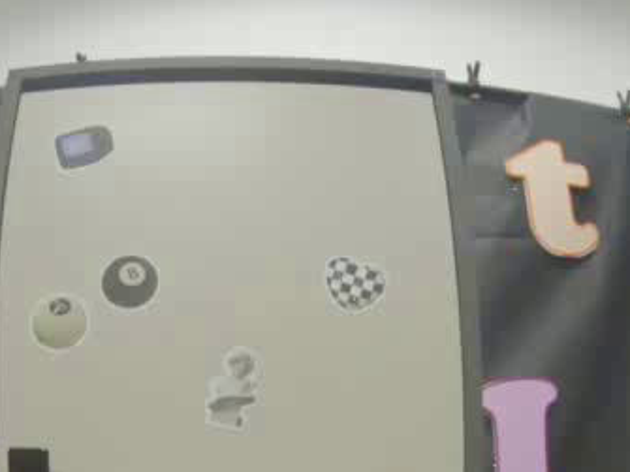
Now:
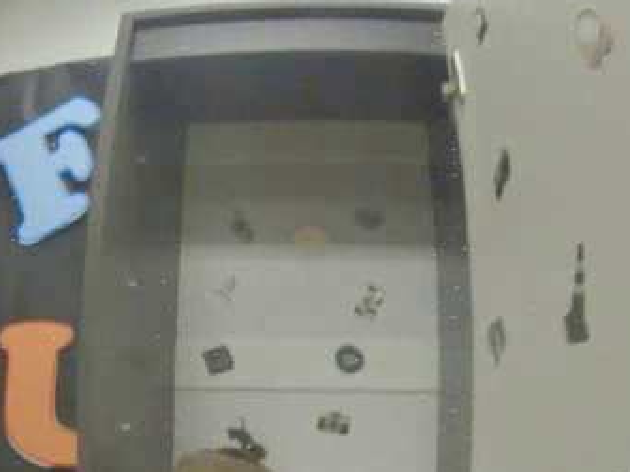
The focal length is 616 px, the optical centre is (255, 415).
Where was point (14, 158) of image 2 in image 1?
out of view
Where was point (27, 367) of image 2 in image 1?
out of view
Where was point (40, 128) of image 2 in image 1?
out of view
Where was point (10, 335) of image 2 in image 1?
out of view
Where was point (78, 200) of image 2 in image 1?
out of view
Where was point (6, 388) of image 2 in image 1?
out of view
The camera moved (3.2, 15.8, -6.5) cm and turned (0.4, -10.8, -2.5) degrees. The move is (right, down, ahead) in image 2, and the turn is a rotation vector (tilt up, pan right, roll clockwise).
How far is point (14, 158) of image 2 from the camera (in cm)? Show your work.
Same point in image 1: out of view, so can't triangulate
Estimated depth ≈ 112.7 cm
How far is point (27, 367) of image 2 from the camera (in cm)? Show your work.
Same point in image 1: out of view, so can't triangulate
Estimated depth ≈ 107.7 cm
